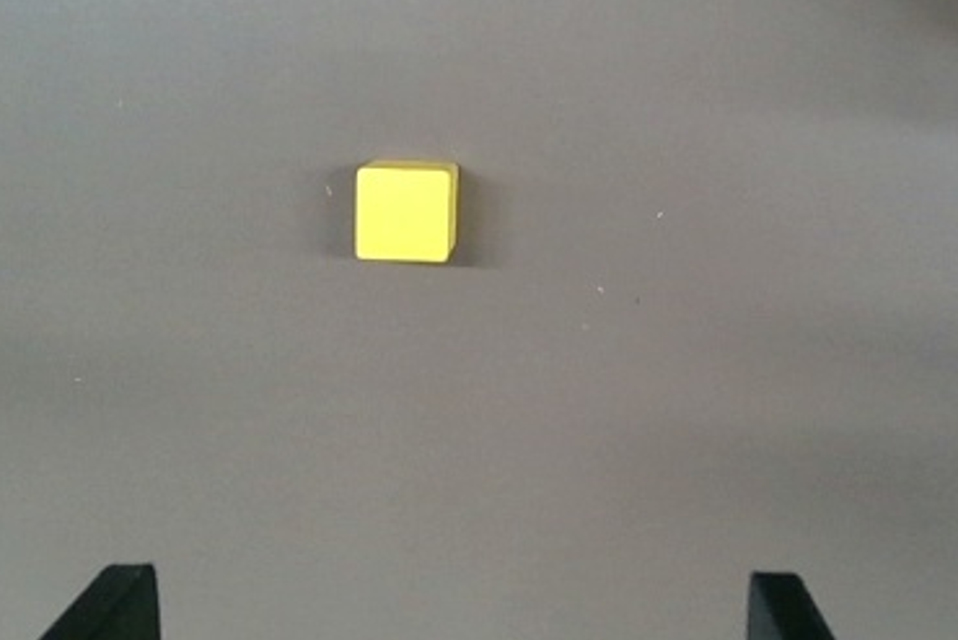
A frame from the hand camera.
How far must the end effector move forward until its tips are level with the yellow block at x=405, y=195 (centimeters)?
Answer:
about 36.8 centimeters
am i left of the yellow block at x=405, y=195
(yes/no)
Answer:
no
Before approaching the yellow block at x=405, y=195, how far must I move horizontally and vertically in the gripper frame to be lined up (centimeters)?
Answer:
left by 5.1 centimeters / up by 3.6 centimeters
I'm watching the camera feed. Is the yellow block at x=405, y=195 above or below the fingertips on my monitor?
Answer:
above
